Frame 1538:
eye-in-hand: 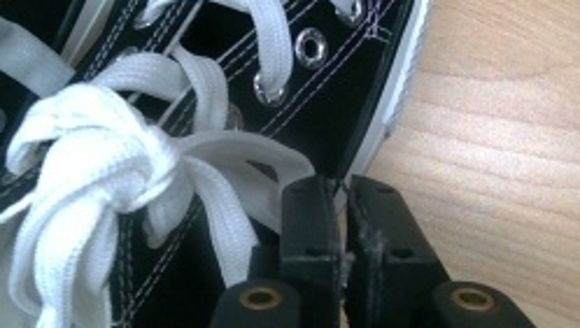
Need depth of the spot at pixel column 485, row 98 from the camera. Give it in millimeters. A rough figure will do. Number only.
177
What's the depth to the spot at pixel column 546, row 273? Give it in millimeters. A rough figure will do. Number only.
166
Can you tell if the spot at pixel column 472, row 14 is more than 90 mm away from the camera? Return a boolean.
true
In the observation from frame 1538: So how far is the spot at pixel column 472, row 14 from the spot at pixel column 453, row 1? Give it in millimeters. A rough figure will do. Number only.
8
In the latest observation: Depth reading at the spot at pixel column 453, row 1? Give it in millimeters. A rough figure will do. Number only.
184
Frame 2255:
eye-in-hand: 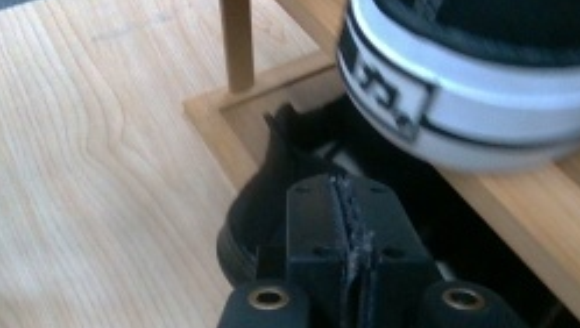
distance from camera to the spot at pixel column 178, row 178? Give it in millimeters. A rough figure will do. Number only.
351
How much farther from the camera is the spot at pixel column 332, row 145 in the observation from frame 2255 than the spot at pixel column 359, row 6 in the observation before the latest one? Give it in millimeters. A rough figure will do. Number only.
86
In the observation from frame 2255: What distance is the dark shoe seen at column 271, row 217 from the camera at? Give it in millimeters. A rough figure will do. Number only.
238
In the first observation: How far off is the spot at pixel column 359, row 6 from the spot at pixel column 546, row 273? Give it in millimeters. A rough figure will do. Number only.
108
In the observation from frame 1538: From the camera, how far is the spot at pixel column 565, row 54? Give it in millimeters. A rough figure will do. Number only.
181
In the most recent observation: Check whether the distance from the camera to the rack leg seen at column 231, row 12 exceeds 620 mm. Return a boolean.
false
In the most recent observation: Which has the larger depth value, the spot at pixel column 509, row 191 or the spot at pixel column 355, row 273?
spot at pixel column 509, row 191
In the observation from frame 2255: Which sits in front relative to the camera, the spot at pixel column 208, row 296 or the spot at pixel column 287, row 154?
spot at pixel column 287, row 154
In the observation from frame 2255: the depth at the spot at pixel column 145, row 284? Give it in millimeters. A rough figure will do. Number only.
301
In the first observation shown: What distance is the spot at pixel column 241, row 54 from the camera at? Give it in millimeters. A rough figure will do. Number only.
113
